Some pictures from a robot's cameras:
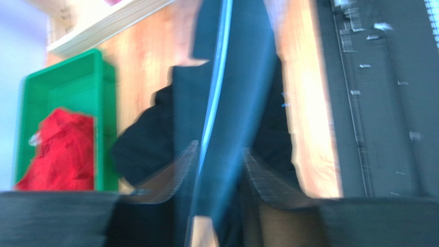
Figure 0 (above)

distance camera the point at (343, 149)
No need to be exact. 34 centimetres.
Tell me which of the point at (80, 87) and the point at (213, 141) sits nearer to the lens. The point at (213, 141).
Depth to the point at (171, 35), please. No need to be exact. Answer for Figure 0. 49 centimetres.
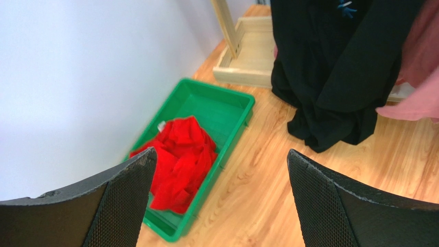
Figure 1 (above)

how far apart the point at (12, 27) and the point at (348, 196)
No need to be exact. 53 centimetres.
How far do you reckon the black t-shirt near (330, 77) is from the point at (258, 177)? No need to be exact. 26 centimetres.
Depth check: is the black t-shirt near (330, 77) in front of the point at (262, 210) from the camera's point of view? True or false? True.
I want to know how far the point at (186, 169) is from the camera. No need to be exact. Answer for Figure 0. 11 centimetres.
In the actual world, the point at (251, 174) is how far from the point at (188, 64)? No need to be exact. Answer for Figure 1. 41 centimetres.
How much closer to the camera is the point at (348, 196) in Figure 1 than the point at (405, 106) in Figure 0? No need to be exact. 24 centimetres.
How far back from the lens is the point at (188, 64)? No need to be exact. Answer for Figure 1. 72 centimetres.
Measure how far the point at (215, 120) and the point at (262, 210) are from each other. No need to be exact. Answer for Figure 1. 27 centimetres.
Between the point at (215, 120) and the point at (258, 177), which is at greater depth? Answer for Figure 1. The point at (215, 120).
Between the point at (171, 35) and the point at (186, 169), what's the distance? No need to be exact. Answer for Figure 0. 45 centimetres.
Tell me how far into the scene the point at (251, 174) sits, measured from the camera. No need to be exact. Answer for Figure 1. 51 centimetres.
